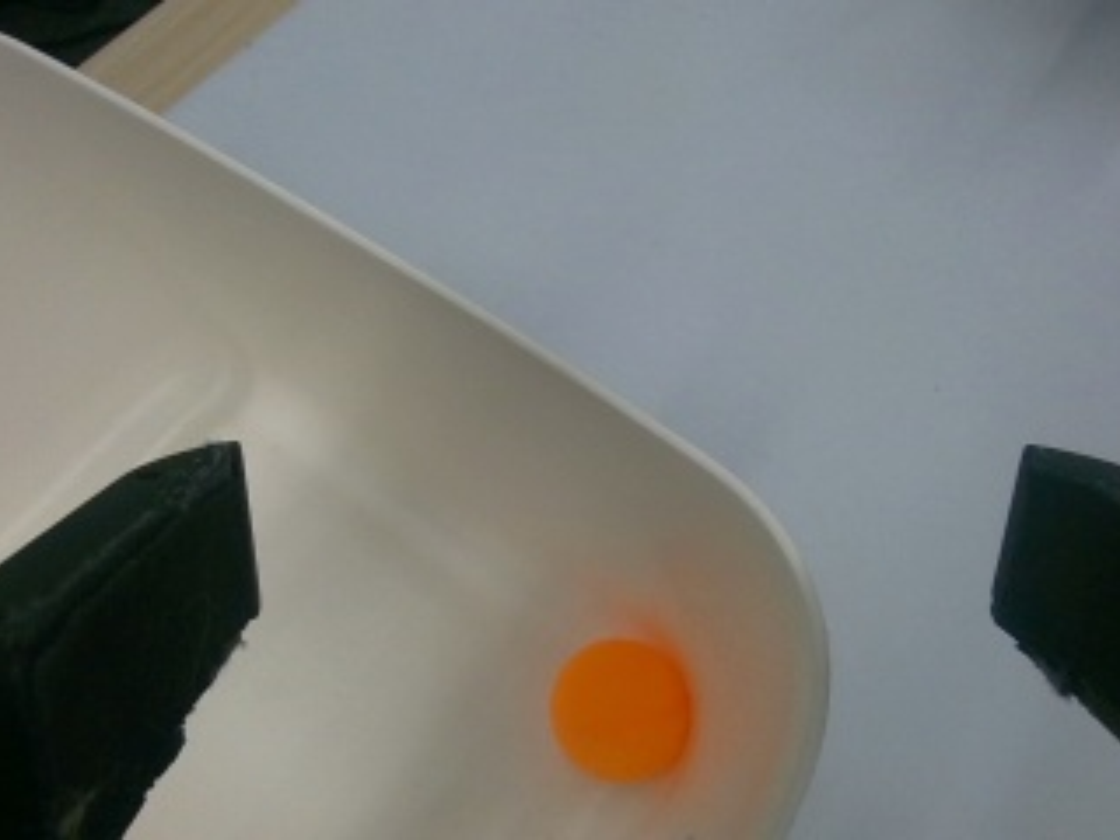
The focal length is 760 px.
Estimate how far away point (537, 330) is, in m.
0.31
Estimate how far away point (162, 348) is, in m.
0.29
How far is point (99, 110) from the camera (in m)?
0.18
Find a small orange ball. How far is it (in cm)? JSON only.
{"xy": [621, 712], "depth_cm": 22.5}
